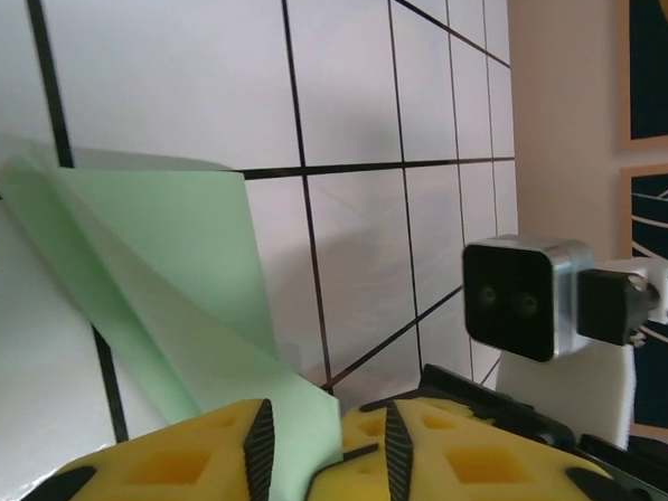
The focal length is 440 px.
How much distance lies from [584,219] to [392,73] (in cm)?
38.2

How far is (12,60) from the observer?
0.341 ft

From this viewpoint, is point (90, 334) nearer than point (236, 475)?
No

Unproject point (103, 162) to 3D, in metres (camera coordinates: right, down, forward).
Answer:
(-0.064, -0.025, 0.122)

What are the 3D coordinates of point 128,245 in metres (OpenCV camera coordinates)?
(-0.060, -0.001, 0.127)

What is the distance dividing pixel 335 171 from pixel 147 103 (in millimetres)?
100

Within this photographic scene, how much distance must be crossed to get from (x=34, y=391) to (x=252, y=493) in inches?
2.78

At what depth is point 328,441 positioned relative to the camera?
0.127 m

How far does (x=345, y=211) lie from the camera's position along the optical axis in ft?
0.727

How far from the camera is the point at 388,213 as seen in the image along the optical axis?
10.23 inches

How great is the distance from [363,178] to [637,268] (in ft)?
0.424

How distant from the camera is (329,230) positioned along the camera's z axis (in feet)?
0.690

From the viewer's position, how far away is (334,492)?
11.9 centimetres

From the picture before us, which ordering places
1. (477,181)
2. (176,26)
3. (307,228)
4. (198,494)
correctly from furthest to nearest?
(477,181), (307,228), (176,26), (198,494)

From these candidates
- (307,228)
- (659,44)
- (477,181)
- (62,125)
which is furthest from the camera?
(659,44)

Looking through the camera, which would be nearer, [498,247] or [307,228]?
[498,247]

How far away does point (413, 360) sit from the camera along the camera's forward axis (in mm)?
286

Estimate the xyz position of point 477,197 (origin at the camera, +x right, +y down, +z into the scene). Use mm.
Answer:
(127, -47, 396)

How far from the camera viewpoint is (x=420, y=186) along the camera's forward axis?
0.971 ft

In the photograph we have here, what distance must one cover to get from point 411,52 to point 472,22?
145 mm

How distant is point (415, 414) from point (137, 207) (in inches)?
3.85

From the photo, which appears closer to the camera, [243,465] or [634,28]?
[243,465]

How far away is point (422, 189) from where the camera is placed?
299 mm
